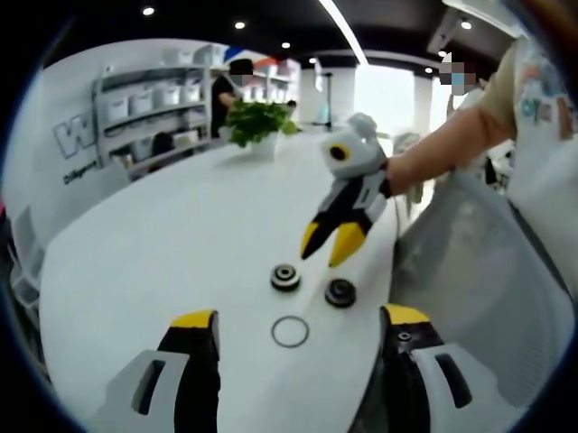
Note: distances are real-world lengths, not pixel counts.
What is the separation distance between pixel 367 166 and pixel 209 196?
0.470 metres

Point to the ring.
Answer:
[289, 331]

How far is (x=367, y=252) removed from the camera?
0.324m

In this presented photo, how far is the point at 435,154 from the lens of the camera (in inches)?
9.33

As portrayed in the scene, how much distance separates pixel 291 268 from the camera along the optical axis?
10.63 inches

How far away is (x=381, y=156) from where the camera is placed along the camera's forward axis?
8.82 inches

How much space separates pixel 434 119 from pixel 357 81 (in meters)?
2.246

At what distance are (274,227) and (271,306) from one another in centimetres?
18.5

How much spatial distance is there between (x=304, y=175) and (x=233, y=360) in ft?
1.959

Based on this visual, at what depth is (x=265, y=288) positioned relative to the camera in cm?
26.3

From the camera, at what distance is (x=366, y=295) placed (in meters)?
0.246

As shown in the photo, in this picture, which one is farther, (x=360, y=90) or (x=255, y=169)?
(x=360, y=90)

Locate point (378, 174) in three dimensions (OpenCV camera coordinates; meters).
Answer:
(0.103, -0.060, 0.220)

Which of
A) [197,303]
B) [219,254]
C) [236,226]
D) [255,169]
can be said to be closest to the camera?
[197,303]

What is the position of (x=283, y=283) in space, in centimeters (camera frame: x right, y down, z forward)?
(-1.8, 8.3, 24.9)

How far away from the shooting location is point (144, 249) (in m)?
0.323

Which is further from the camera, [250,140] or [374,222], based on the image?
[250,140]

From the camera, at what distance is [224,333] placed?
0.198 meters
